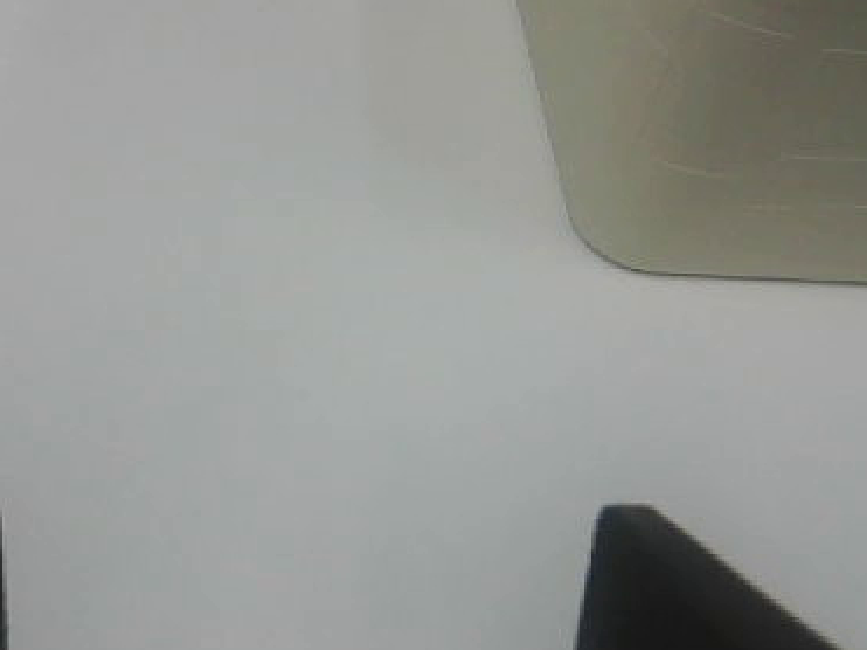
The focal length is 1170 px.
Q: Looking at the image, how far left or right of the fingertips is the beige container at 786,47? No need to be exact.
A: Right 0.17 meters
Q: In the approach direction, what's the distance between the fingertips and the beige container at 786,47? No need to be exact.
A: 0.29 meters
